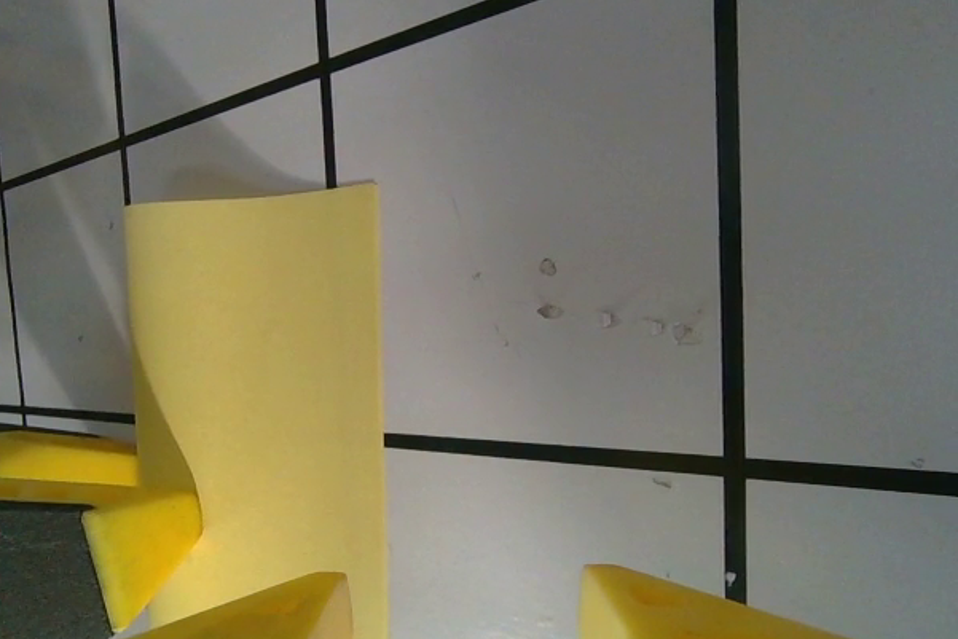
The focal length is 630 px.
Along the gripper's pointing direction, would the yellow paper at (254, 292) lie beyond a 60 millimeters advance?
Yes.
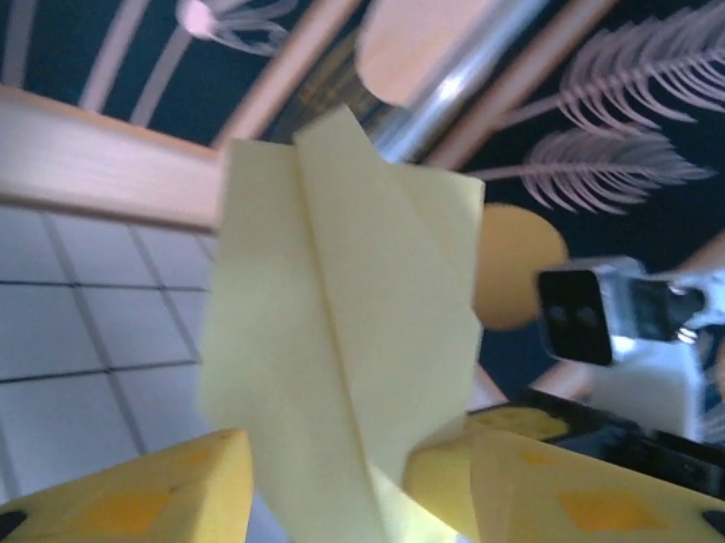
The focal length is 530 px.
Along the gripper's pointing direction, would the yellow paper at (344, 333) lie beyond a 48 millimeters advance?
Yes.
